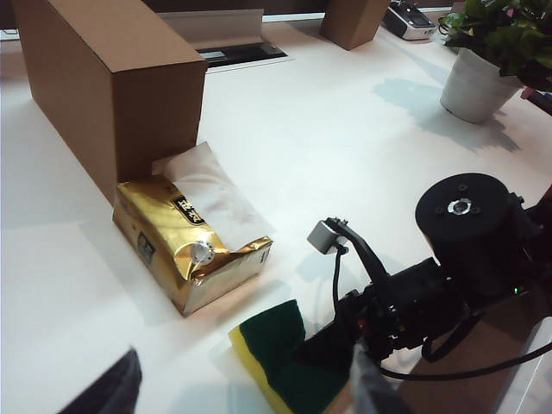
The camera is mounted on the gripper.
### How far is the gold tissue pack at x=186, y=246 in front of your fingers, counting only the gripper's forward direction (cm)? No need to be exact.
About 23 cm

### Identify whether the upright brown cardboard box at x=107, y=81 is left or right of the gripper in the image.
Left

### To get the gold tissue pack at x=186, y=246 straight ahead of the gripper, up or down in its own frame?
Down

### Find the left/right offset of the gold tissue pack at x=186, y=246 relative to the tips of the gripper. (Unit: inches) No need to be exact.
Left: 3 in

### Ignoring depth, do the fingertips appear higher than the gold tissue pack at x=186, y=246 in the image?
No

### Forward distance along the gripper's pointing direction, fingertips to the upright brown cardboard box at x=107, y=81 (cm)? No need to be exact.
About 26 cm

